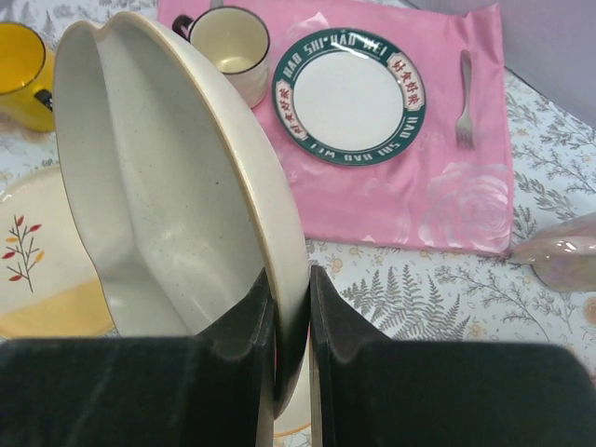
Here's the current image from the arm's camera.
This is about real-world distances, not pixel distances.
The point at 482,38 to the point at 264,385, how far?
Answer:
Measured in 3D, the distance from the point at 482,38 to the point at 264,385 is 58.9 cm.
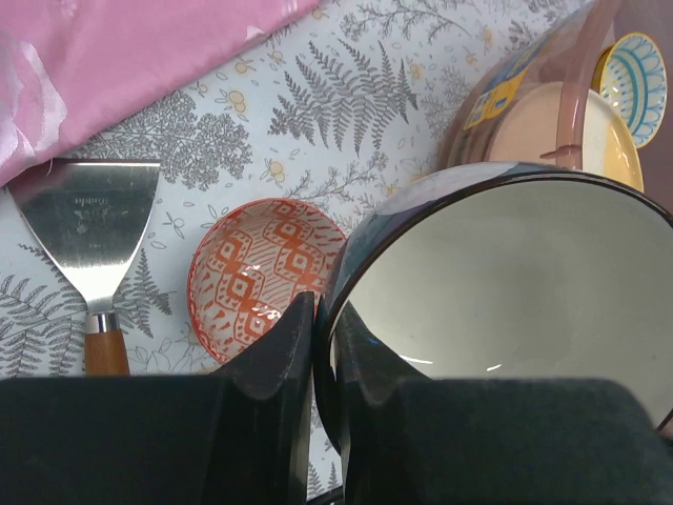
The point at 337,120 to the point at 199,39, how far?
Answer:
Measured in 3D, the distance from the point at 337,120 to the point at 199,39 is 12.3 cm.
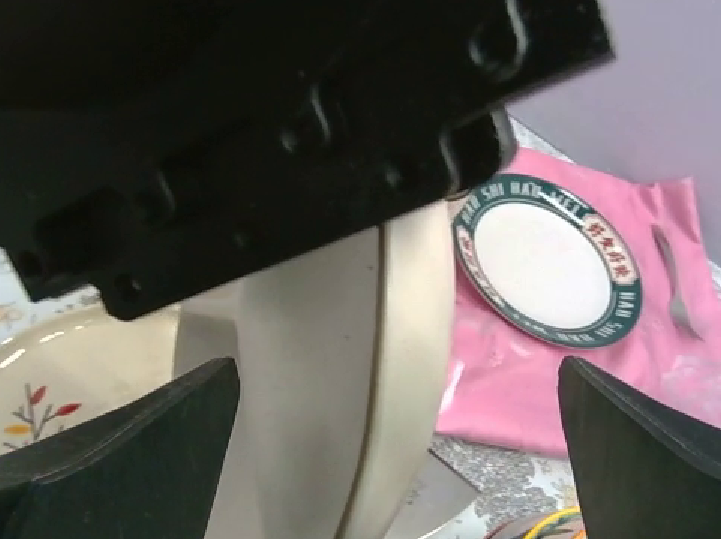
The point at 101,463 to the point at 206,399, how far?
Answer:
Measured in 3D, the distance from the point at 101,463 to the point at 206,399 is 4.3 cm.
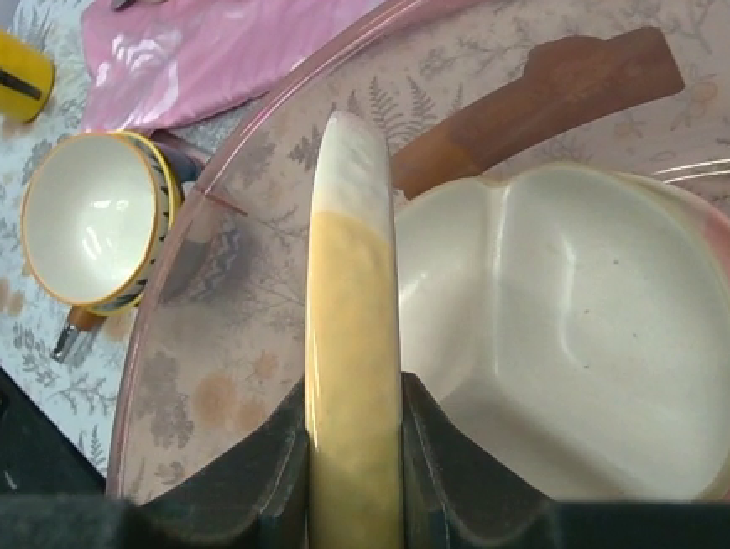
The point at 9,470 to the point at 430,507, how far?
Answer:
Measured in 3D, the distance from the point at 9,470 to the point at 430,507 is 65.6 cm.
